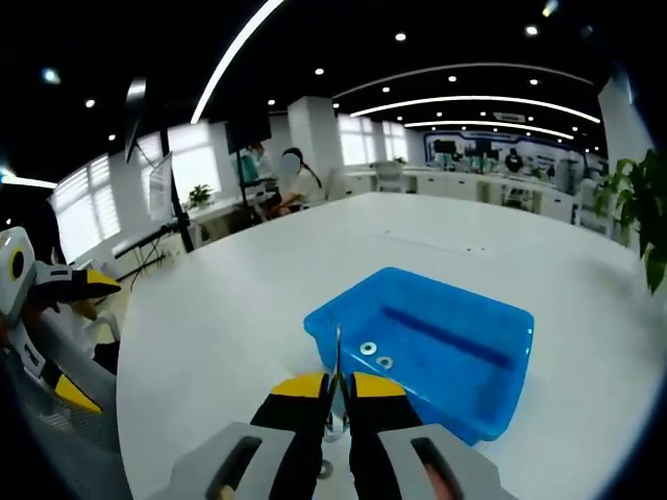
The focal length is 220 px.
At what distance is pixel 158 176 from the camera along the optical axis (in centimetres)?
58.9

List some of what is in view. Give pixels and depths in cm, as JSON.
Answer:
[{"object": "blue rectangular plastic container", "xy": [459, 376], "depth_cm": 15.0}]

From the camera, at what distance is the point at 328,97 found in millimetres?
3527

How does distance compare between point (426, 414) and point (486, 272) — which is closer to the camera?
point (426, 414)

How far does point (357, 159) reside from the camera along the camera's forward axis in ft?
17.16

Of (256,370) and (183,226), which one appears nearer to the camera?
(256,370)

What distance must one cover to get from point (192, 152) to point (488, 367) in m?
4.85

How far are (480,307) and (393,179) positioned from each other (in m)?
2.88

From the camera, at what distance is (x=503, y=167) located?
3333 millimetres

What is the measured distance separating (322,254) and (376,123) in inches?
249.62

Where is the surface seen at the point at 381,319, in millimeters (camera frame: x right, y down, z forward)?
(50, 58, 235)

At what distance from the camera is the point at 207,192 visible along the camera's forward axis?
2685 millimetres

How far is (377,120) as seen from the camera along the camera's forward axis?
17.092 feet

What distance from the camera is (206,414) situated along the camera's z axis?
0.14 metres

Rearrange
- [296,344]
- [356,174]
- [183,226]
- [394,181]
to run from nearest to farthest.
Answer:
[296,344] → [183,226] → [394,181] → [356,174]

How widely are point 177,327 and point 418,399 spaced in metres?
0.32

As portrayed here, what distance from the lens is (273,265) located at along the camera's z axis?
41.5cm

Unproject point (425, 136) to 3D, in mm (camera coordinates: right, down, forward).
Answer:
(2524, -3662, 5072)
